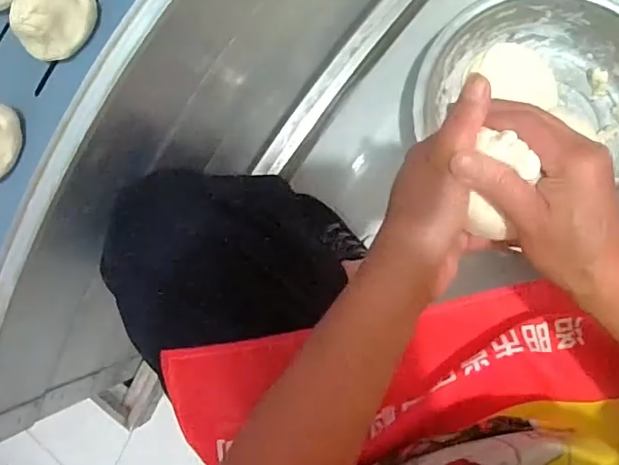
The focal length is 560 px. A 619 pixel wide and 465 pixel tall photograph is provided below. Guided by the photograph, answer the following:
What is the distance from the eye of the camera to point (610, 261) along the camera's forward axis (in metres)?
0.27

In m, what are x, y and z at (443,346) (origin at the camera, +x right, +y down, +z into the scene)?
(0.118, 0.101, 0.474)

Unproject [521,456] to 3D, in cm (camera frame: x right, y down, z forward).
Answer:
(14.0, 15.0, 33.3)

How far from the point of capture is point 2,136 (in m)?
0.41

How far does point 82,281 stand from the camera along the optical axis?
0.49 m

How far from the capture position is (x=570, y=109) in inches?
29.72

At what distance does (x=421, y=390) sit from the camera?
1.459ft

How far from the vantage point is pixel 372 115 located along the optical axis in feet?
2.67

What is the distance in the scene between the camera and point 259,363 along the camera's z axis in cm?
41.2

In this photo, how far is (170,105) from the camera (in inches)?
18.00

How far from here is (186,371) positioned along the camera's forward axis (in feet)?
1.35

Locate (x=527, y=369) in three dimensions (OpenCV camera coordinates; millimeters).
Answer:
(184, 114, 434)
